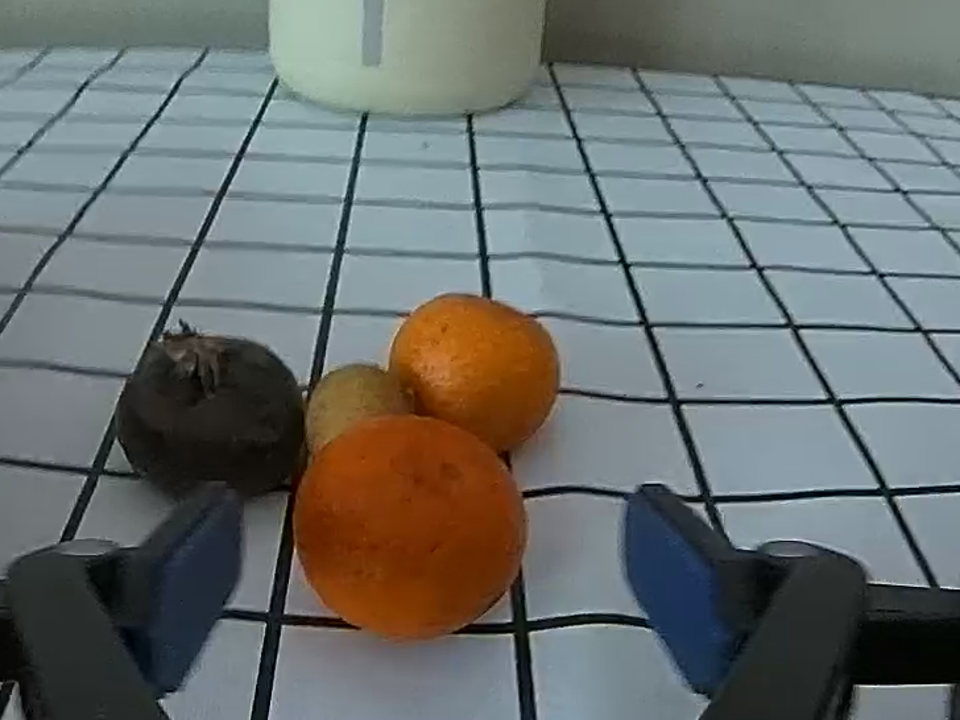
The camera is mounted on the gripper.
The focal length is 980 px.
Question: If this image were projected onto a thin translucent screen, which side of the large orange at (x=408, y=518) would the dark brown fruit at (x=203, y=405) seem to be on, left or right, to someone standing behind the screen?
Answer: right

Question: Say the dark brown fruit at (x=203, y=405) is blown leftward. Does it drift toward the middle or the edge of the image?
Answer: the edge

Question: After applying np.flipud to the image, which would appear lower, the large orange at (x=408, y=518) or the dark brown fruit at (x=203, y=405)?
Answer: the dark brown fruit

